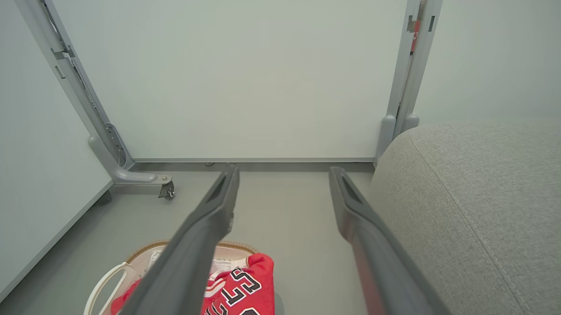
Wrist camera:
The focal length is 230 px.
I'd like to know the distance between the clothing at column 244, row 288 and the seat at column 478, row 210. Round it.
My estimate is 0.34 meters.
I'd like the distance from the camera to the seat at column 478, row 210. Round it.
Approximately 0.27 meters.
How much distance separates the camera from the clothing at column 244, row 288? Round it.
I'd say 0.36 meters.
Say how far pixel column 272, row 61 is from pixel column 274, row 248. Round it.
Best guess: 0.52 meters.
I wonder if pixel column 82, row 196 is further away from the camera than pixel column 426, row 296.
Yes.
